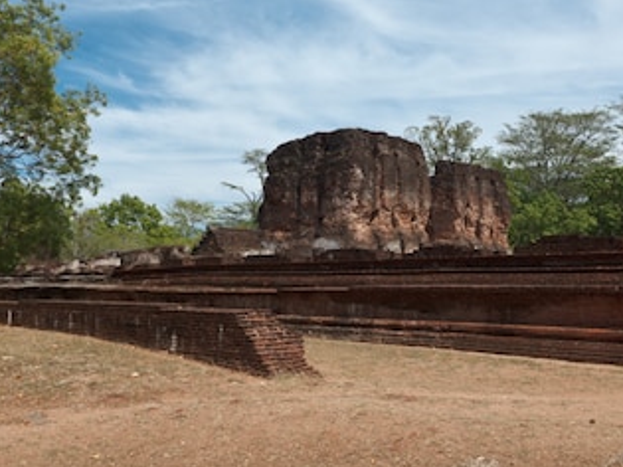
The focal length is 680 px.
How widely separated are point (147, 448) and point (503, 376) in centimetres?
502

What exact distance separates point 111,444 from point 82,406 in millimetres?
1776

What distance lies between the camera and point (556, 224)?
36548mm

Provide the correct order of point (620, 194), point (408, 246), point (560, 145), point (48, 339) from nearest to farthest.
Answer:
point (48, 339)
point (408, 246)
point (620, 194)
point (560, 145)

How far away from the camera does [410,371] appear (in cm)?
923

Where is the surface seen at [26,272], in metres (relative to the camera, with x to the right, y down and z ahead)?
(-9.66, 1.27, 23.61)

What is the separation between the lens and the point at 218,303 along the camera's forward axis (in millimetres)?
14889

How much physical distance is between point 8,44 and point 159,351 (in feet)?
22.5

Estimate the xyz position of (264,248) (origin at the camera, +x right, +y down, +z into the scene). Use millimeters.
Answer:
(-1562, 463, 22861)

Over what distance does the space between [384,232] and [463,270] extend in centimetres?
1415

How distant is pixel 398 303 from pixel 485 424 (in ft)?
24.0

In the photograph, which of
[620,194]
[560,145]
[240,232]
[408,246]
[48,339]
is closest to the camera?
[48,339]

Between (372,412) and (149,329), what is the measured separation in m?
4.85

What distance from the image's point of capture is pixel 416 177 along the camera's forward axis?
91.7 ft

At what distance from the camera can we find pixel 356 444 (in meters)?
5.12

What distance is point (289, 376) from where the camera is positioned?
814 cm

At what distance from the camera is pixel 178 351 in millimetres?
9391

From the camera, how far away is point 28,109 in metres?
14.0

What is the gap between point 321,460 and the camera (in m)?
4.86

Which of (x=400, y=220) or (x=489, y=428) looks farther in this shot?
(x=400, y=220)

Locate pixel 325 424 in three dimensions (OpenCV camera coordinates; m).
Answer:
(0.12, 1.55, 5.72)

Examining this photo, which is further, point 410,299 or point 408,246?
point 408,246

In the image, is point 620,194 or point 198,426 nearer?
point 198,426
